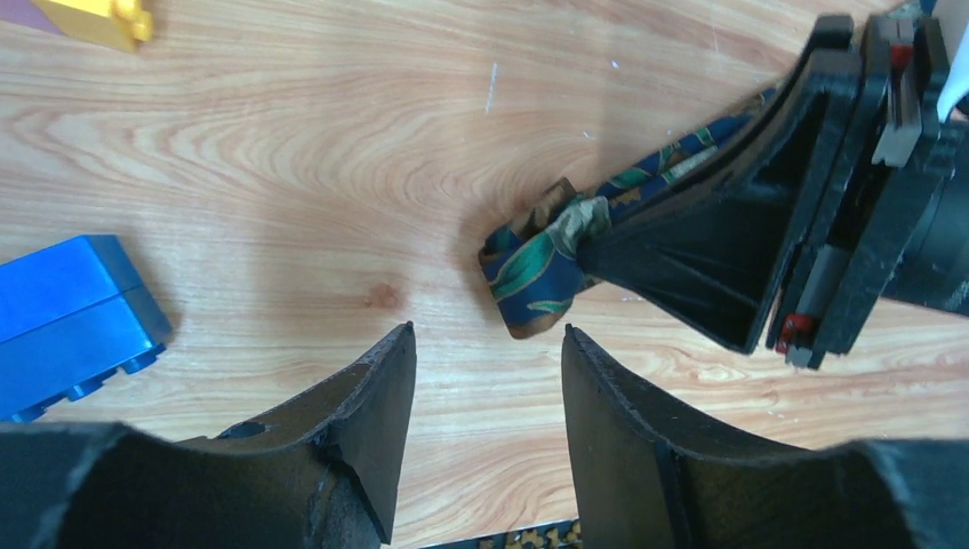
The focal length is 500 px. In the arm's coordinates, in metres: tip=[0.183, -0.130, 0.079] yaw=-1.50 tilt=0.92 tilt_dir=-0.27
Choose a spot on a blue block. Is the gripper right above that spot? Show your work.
Blue block: at (86, 326)
Where the gripper would land: (420, 310)
Offset right in the picture ≈ -0.109 m
Offset up in the picture ≈ 0.002 m
Picture right, in the arm's axes = (cos(yaw), sin(yaw)) = (cos(-1.50), sin(-1.50)) = (0.071, -0.997)
Picture up, in the arm's axes = (-sin(yaw), cos(yaw)) = (0.997, 0.071)
Move = offset right × picture right + offset up × picture up = -0.109 × (0.071, -0.997) + 0.002 × (0.997, 0.071) = (-0.006, 0.109) m
New position = tip + move = (0.183, -0.130) + (-0.006, 0.109) = (0.177, -0.021) m
Distance to move = √((-0.006)² + 0.109²) = 0.109 m
Lined up (within 0.02 m)? 0.109 ≥ 0.02, so no
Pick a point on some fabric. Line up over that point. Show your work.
Fabric: at (536, 277)
Where the gripper would land: (420, 310)
Offset right in the picture ≈ 0.038 m
Offset up in the picture ≈ 0.016 m
Picture right, in the arm's axes = (cos(yaw), sin(yaw)) = (cos(-1.50), sin(-1.50)) = (0.071, -0.997)
Picture up, in the arm's axes = (-sin(yaw), cos(yaw)) = (0.997, 0.071)
Move = offset right × picture right + offset up × picture up = 0.038 × (0.071, -0.997) + 0.016 × (0.997, 0.071) = (0.019, -0.037) m
New position = tip + move = (0.183, -0.130) + (0.019, -0.037) = (0.202, -0.167) m
Distance to move = √(0.019² + (-0.037)²) = 0.042 m
Lined up before moving (within 0.02 m)? 0.042 ≥ 0.02, so no
